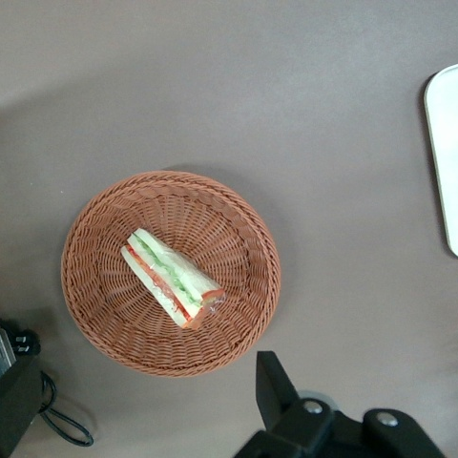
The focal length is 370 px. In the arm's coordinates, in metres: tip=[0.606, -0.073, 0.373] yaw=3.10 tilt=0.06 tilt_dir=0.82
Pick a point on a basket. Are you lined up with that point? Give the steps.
Basket: pixel (201, 218)
Where the gripper would land: (198, 217)
Gap right in the image ≈ 0.004 m
Gap up in the image ≈ -0.002 m
Image right, in the arm's axes = (cos(yaw), sin(yaw)) = (cos(3.10), sin(3.10)) = (-0.999, 0.042)
Image up, in the arm's axes = (-sin(yaw), cos(yaw)) = (-0.042, -0.999)
Move = gap right × image right + gap up × image up = 0.004 × (-0.999, 0.042) + (-0.002) × (-0.042, -0.999) = (-0.004, 0.002) m
Target = tip + move = (0.606, -0.073) + (-0.004, 0.002) = (0.602, -0.071) m
Length of the move = √((-0.004)² + 0.002²) = 0.004 m
Lined up (within 0.02 m)? 0.004 < 0.02, so yes
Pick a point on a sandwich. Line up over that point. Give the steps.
Sandwich: pixel (187, 293)
Where the gripper would land: (198, 217)
Gap right in the image ≈ -0.011 m
Gap up in the image ≈ -0.075 m
Image right, in the arm's axes = (cos(yaw), sin(yaw)) = (cos(3.10), sin(3.10)) = (-0.999, 0.042)
Image up, in the arm's axes = (-sin(yaw), cos(yaw)) = (-0.042, -0.999)
Move = gap right × image right + gap up × image up = -0.011 × (-0.999, 0.042) + (-0.075) × (-0.042, -0.999) = (0.014, 0.074) m
Target = tip + move = (0.606, -0.073) + (0.014, 0.074) = (0.620, 0.001) m
Length of the move = √(0.014² + 0.074²) = 0.075 m
Lined up already (within 0.02 m)? 0.075 ≥ 0.02, so no
